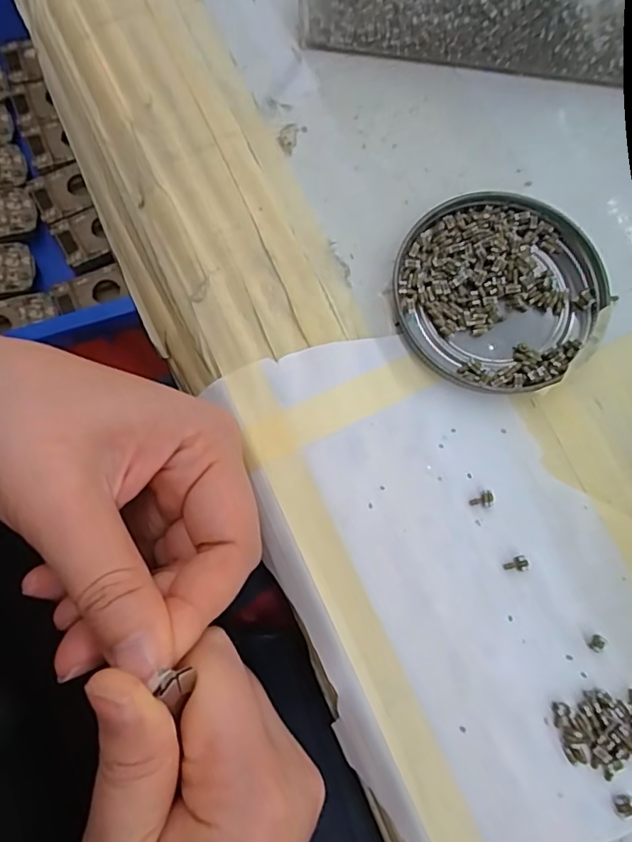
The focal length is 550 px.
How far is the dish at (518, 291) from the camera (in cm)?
21.1
